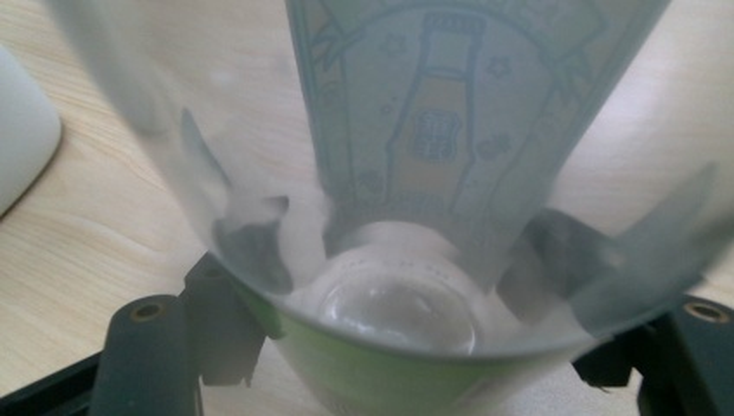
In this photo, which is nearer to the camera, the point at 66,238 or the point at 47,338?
the point at 47,338

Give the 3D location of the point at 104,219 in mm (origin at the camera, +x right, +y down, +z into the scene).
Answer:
(-122, 6, 175)

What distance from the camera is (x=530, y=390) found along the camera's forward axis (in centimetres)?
10.1

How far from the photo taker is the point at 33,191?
0.618ft

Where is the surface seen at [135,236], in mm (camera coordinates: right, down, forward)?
(-103, 13, 168)

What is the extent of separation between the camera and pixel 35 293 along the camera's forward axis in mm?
155

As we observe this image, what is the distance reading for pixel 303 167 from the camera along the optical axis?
0.17 meters

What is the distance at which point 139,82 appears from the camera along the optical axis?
20.7 cm

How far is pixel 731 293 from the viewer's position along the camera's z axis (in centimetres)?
12.2

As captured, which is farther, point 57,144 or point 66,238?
point 57,144

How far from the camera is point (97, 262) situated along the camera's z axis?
161 millimetres

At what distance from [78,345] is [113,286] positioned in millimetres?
24

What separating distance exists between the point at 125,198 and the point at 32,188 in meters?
0.05

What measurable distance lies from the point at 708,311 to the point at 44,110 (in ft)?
0.91

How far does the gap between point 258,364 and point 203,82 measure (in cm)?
15.2

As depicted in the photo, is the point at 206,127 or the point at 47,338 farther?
the point at 206,127

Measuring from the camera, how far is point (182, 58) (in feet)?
0.70
